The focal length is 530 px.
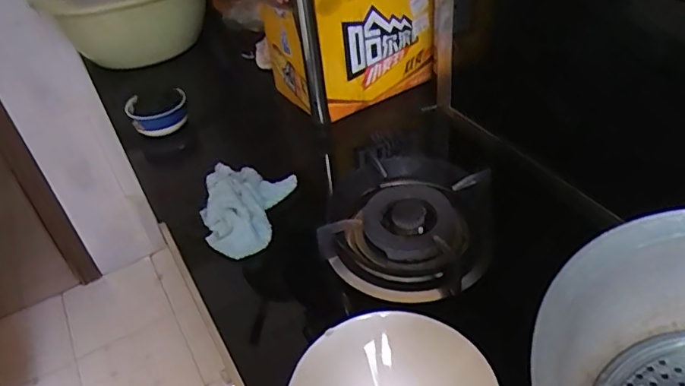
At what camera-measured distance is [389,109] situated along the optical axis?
1003 millimetres

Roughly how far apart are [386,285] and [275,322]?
1.360m

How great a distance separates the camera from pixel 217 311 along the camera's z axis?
1819 mm

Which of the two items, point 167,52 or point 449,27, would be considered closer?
point 449,27

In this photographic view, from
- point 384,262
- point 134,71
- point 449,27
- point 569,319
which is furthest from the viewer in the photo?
point 134,71

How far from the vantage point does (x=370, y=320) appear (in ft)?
1.757

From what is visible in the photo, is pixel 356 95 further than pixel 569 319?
Yes

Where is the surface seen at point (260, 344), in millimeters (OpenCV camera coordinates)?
(-298, 553, 1945)

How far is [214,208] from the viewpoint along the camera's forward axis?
752 mm

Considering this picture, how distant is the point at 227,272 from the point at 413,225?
1160mm

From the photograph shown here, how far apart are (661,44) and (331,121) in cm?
56.5

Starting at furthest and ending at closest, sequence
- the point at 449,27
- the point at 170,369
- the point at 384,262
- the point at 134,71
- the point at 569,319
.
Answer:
the point at 170,369, the point at 134,71, the point at 449,27, the point at 384,262, the point at 569,319

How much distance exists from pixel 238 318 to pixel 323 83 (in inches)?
48.54

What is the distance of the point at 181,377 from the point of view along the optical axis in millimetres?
1803

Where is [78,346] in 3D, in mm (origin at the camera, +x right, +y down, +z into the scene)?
(-757, 441, 1528)

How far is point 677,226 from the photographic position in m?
0.425

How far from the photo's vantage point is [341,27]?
0.833 m

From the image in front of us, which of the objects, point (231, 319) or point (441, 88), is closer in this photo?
point (441, 88)

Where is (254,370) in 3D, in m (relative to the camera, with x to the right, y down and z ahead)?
(-0.325, 0.658, 1.975)

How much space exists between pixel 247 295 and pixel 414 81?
1.115 meters

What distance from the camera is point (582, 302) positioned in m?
0.396

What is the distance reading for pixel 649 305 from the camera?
0.447 metres

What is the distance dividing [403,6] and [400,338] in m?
0.594
